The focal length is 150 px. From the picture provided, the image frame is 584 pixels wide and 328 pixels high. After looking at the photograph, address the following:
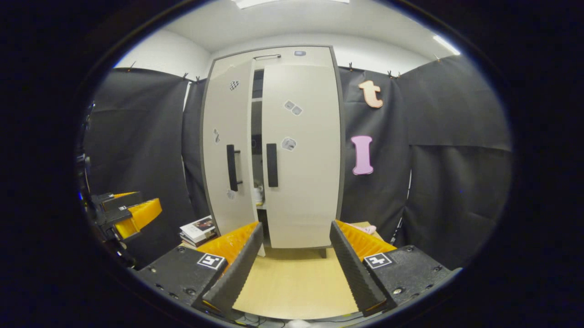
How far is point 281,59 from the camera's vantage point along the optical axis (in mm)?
425

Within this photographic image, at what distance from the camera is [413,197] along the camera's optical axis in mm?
889

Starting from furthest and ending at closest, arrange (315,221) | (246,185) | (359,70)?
(359,70)
(315,221)
(246,185)

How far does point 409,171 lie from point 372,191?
409 millimetres

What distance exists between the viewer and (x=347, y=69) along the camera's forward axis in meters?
0.905

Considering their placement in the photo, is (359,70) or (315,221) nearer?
(315,221)

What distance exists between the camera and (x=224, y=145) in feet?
1.348

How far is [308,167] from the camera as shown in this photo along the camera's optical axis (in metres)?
0.467

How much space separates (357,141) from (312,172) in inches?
27.37

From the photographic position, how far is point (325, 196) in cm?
48.9

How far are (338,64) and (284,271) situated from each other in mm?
1634

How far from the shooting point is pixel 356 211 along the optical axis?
1.047 m

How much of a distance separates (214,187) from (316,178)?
0.362 meters

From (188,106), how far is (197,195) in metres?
0.948

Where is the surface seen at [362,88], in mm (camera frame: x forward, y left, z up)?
(915, -565, 729)

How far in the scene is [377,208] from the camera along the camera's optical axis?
1.027 meters

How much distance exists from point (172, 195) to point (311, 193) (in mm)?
1189

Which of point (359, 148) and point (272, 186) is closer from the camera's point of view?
point (272, 186)

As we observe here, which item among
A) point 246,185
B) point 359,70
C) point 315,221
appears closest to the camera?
point 246,185

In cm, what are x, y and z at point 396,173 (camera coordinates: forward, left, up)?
(96.2, -84.3, -5.2)

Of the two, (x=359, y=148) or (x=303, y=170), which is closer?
(x=303, y=170)

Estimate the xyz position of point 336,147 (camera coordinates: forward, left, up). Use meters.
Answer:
(0.461, -0.143, 0.076)

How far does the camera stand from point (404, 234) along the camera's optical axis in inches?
36.48
